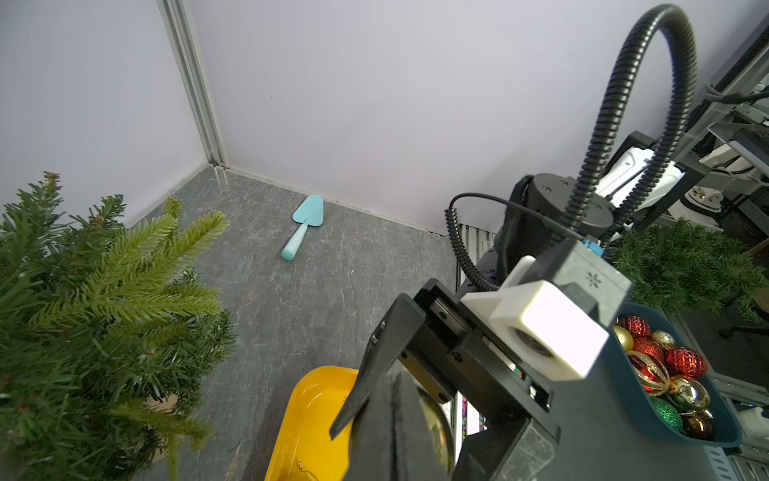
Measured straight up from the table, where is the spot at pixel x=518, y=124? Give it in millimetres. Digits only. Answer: 290
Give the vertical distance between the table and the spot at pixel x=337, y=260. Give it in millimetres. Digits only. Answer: 0
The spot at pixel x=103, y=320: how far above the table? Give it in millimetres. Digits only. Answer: 260
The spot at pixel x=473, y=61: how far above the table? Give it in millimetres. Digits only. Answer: 371
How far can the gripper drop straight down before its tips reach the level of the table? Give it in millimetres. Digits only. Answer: 388
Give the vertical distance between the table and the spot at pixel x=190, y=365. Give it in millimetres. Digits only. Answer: 203
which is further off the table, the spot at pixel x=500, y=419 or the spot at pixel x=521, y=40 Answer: spot at pixel x=521, y=40
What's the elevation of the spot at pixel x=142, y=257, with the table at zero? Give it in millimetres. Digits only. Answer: 287
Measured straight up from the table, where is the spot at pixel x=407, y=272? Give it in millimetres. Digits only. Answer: 0
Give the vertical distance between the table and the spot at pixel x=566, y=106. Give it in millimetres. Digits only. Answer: 343
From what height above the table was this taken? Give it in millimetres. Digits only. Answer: 489
